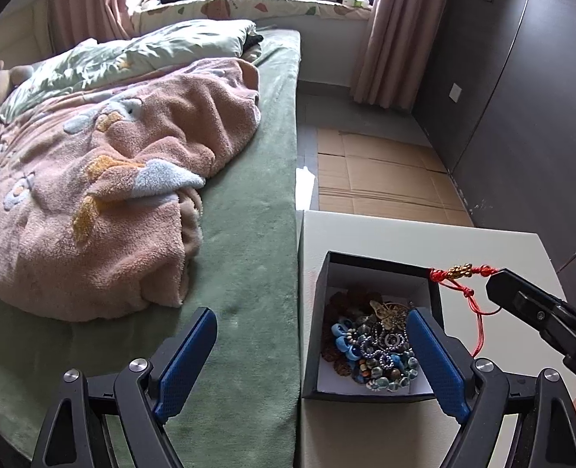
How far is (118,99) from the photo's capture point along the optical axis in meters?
0.33

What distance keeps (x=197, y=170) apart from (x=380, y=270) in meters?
0.24

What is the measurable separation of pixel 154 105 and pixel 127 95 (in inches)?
3.65

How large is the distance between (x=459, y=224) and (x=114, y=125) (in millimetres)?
1153

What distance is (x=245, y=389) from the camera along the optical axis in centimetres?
19.5

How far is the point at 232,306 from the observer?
240 mm

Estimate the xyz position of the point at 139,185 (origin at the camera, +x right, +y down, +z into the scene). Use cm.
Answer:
(-14.3, -4.6, 22.5)

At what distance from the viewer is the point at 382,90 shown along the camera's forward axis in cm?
135.8

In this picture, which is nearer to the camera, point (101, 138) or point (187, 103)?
point (101, 138)

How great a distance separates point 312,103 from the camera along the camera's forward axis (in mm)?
1474

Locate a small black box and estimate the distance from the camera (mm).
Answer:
(376, 264), 220 mm

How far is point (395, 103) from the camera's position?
1467mm

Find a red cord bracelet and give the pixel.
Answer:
[459,272]

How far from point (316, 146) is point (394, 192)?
420 mm

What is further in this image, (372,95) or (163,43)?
(372,95)

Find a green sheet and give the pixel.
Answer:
(243, 238)

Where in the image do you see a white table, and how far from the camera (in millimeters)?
(394, 447), 161 millimeters

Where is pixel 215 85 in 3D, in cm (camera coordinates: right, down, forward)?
(-12.1, -23.8, 37.4)

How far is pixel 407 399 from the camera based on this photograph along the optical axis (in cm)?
16.0

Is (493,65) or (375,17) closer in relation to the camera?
(493,65)

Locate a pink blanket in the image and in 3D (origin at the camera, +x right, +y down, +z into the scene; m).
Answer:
[104,195], at (-0.167, -0.035, 0.198)

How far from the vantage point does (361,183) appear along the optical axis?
1042 millimetres
